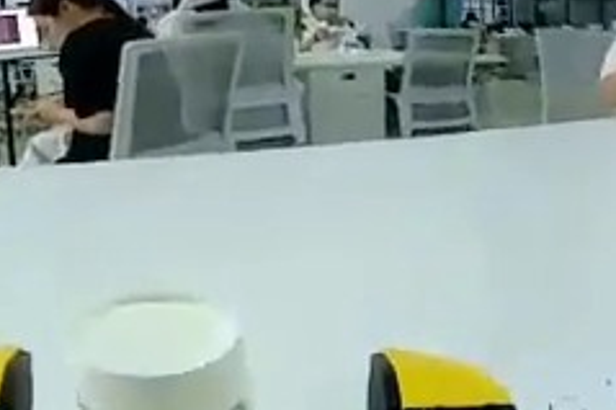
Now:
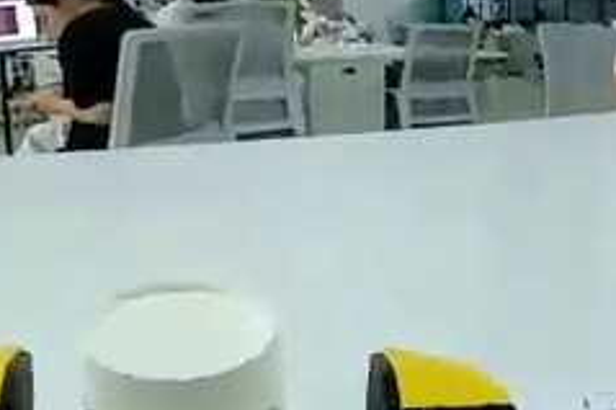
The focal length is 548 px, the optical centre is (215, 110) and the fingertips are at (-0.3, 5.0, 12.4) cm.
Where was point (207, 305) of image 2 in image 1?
[181, 313]
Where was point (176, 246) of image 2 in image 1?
[174, 256]
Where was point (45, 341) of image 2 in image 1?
[40, 343]
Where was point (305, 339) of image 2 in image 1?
[295, 343]
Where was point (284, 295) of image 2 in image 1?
[277, 300]
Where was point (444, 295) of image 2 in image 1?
[430, 302]
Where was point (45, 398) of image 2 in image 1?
[45, 398]
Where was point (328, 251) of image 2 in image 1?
[321, 261]
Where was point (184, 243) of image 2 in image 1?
[181, 254]
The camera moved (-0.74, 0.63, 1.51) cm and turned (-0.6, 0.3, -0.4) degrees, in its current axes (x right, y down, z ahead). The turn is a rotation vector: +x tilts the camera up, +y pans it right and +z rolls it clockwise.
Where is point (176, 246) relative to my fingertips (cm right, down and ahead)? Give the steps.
Match in image 1: (174, 256)
Lens distortion: small
With the camera's turn undone = (174, 256) rotated by (0.6, -0.3, 0.4) degrees = (170, 250)
Shift in x = 170 - 176 = -6 px, too small to triangulate
Depth ≈ 38.6 cm
Right of the camera ≈ -2.8 cm
Down from the camera ≈ 9.8 cm
Offset = (right, down, depth) - fingertips = (-2.8, 9.8, 38.6) - (-0.3, 5.0, 12.4) = (-2.5, 4.8, 26.2) cm
Is that point where the fingertips would close? no
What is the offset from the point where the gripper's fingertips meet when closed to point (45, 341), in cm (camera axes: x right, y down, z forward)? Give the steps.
Match in image 1: (40, 343)
Lens distortion: too large to triangulate
Depth ≈ 25.5 cm
Right of the camera ≈ -8.8 cm
Down from the camera ≈ 11.9 cm
Offset = (right, down, depth) - fingertips = (-8.8, 11.9, 25.5) - (-0.3, 5.0, 12.4) = (-8.5, 6.9, 13.1) cm
Is that point where the fingertips would close? no
